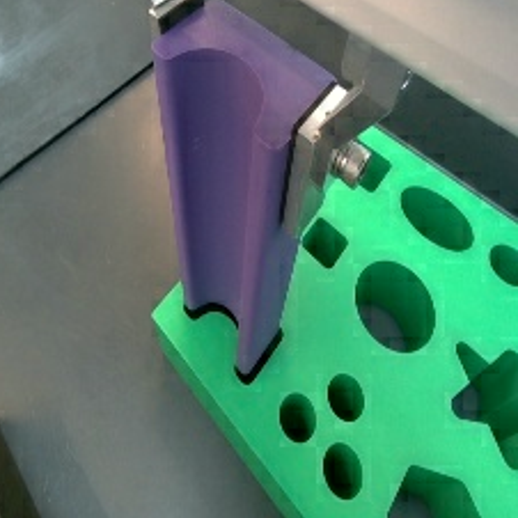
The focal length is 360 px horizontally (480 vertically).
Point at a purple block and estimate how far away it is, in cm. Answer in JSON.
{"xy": [232, 92], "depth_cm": 13.0}
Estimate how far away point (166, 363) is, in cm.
27.9
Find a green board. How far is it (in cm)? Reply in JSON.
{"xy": [390, 388], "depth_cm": 21.6}
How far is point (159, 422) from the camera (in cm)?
25.9
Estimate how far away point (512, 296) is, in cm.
24.0
